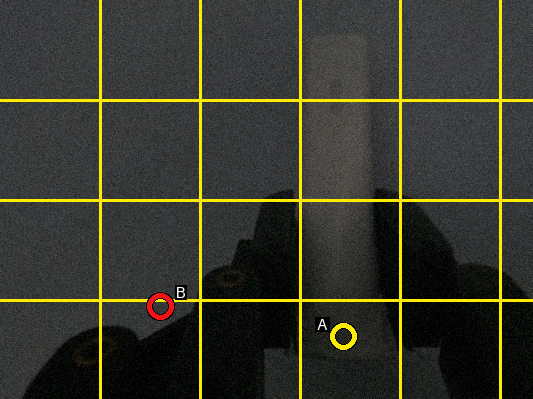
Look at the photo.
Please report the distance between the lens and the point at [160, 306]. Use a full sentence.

The distance between the camera and the point at [160, 306] comes out to 5.2 inches.

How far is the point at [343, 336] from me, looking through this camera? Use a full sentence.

The point at [343, 336] appears at a camera distance of 3.3 inches.

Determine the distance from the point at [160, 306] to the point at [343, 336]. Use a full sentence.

Measured point to point, the point at [160, 306] and the point at [343, 336] are 3.0 inches apart.

